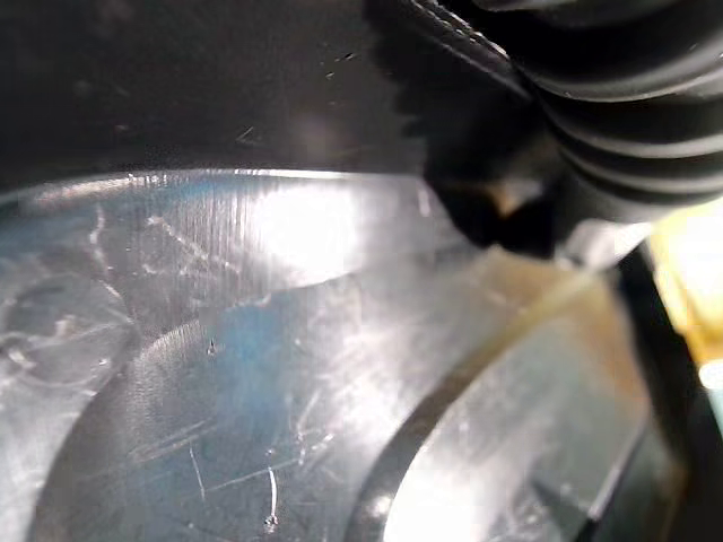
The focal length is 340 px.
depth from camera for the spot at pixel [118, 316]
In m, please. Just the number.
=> 0.08
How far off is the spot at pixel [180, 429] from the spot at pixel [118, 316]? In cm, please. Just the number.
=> 3
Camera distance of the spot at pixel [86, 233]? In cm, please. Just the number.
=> 7
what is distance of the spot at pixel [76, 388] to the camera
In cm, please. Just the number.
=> 7
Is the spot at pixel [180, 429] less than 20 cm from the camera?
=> yes
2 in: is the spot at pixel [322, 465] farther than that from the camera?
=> yes
